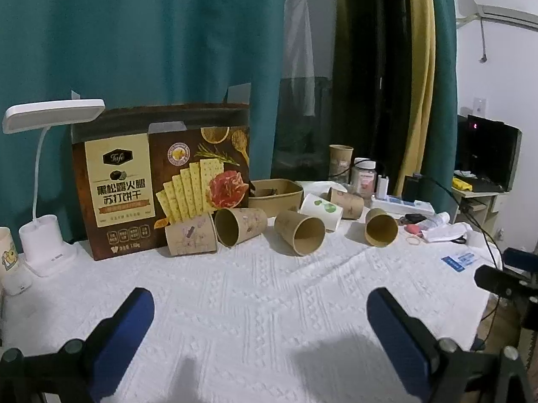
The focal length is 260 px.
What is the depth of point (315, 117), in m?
1.371
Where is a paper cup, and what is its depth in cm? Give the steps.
Pixel: (303, 233)
Opposite edges: (274, 227), (322, 240)
Size in pixels = sqrt((322 - 274)^2 + (240 - 227)^2) = 50 px
Physical size ≈ 9.6 cm
Depth = focal length * physical size / size in pixels = 260 * 9.6 / 50 = 49.9 cm
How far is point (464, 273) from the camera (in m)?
0.385
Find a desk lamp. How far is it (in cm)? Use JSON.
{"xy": [49, 254], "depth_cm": 36.4}
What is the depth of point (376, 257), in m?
0.453
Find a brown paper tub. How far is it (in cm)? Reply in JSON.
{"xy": [381, 229], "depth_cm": 50.3}
